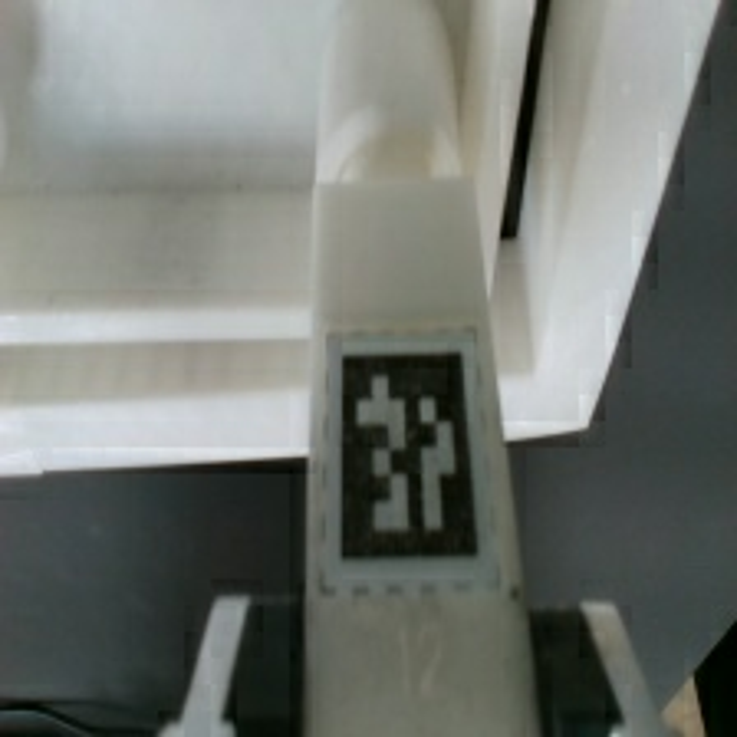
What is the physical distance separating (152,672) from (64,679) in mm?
61

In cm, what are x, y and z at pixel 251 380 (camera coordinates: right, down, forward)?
(-3.5, 0.3, 15.0)

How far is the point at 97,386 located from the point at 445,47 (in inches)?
4.38

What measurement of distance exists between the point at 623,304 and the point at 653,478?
0.12m

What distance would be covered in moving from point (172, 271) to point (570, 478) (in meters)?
0.18

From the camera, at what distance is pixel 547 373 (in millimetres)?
146

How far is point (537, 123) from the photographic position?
13.9cm

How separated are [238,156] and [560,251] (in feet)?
0.28

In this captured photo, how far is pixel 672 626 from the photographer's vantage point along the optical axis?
0.32 meters

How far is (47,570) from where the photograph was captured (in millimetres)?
269

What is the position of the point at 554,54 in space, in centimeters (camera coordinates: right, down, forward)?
(4.3, -4.2, 12.5)

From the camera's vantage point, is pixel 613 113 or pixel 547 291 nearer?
pixel 613 113

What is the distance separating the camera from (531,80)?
0.14 metres

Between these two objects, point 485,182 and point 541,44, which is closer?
point 485,182

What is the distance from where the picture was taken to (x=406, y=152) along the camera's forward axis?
4.18 inches

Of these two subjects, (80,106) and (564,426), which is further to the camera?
(564,426)

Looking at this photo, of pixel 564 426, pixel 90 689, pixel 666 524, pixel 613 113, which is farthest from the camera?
pixel 90 689

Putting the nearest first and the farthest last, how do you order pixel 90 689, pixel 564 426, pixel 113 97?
pixel 113 97 → pixel 564 426 → pixel 90 689

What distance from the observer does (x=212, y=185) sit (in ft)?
0.48

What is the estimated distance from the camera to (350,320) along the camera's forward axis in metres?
0.08

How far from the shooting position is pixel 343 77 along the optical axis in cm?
11.3

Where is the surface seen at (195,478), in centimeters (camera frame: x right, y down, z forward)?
(-7.9, 2.9, 23.0)

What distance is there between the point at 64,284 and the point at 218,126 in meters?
0.04
